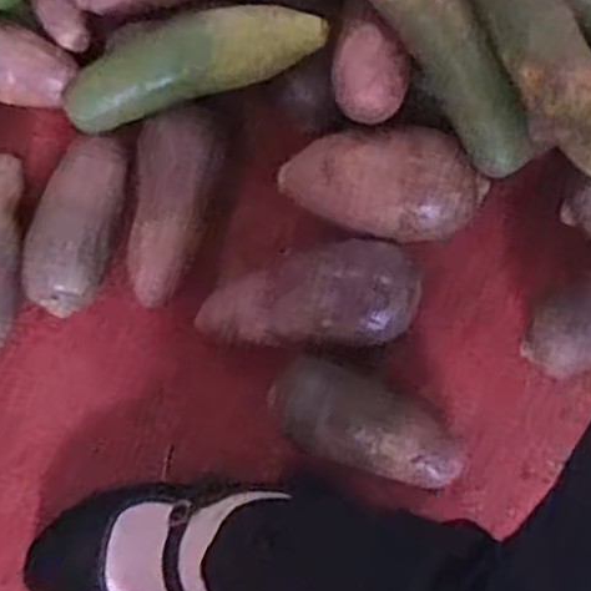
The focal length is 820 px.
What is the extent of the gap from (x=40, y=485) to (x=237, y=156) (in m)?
0.316

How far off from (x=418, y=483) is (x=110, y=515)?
0.231 metres

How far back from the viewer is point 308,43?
0.612 meters

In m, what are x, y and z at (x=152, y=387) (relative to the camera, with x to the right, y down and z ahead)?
(-0.117, 0.075, 0.714)

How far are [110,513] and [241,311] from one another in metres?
0.177

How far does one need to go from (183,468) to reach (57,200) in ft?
0.776

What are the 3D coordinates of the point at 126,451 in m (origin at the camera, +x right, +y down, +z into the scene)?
(-0.136, 0.126, 0.705)

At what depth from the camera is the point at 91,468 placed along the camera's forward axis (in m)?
0.712

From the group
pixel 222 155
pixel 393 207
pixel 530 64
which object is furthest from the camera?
pixel 222 155

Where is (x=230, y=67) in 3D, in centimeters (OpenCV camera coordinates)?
(-5.0, -17.3, 61.6)

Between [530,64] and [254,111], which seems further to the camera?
[254,111]

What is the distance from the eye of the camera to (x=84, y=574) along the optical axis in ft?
2.072

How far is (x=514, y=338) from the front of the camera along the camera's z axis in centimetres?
67.5

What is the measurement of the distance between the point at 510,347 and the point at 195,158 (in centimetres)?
30.2

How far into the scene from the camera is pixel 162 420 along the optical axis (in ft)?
2.308

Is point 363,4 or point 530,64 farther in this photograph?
point 363,4

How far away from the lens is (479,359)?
0.673m

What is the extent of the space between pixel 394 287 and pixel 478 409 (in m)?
0.131

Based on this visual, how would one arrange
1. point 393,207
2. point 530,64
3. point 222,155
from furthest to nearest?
1. point 222,155
2. point 393,207
3. point 530,64

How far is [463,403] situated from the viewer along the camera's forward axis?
2.192 feet

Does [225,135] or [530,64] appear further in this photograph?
[225,135]

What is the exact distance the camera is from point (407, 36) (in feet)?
1.991

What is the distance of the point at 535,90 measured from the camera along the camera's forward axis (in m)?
0.552
